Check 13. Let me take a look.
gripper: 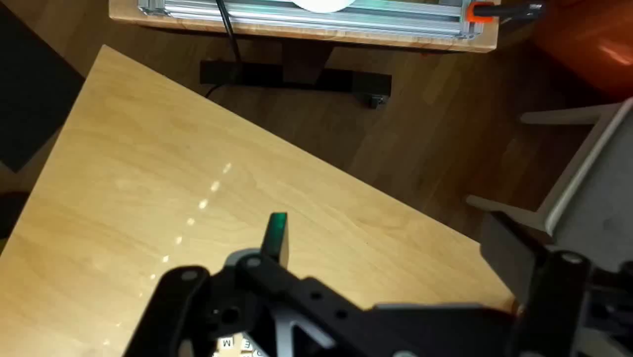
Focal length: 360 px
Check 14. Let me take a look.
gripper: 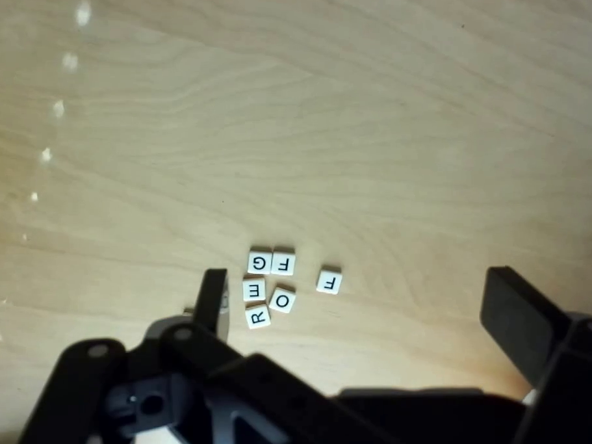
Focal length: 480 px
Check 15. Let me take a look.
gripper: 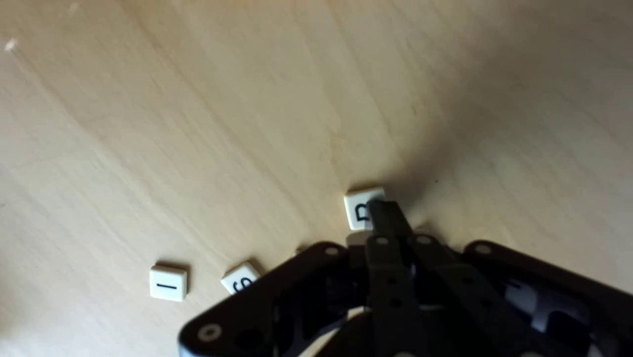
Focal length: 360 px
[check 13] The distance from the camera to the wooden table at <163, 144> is five hundred sixty-eight millimetres.
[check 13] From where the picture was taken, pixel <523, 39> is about one thousand four hundred twenty-five millimetres away.
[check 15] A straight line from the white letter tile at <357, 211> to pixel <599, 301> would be ninety-six millimetres long.
